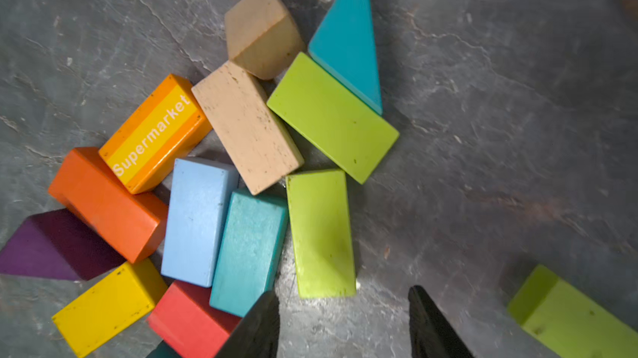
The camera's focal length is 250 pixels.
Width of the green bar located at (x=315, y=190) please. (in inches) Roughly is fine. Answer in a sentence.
The green bar located at (x=315, y=190) has a width of 1 inch.
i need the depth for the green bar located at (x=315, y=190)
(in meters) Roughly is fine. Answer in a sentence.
The green bar located at (x=315, y=190) is at a depth of 0.13 meters.
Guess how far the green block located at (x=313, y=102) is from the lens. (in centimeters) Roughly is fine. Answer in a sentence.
From where the picture was taken, the green block located at (x=313, y=102) is about 12 centimeters away.
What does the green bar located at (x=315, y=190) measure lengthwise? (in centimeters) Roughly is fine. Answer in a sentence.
In the real world, the longest dimension of the green bar located at (x=315, y=190) is about 6 centimeters.
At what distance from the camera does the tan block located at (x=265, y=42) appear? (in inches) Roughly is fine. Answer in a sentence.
The range from the camera to the tan block located at (x=265, y=42) is 4 inches.
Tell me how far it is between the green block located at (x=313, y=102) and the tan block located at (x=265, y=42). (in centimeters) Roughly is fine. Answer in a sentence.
The distance of the green block located at (x=313, y=102) from the tan block located at (x=265, y=42) is about 3 centimeters.
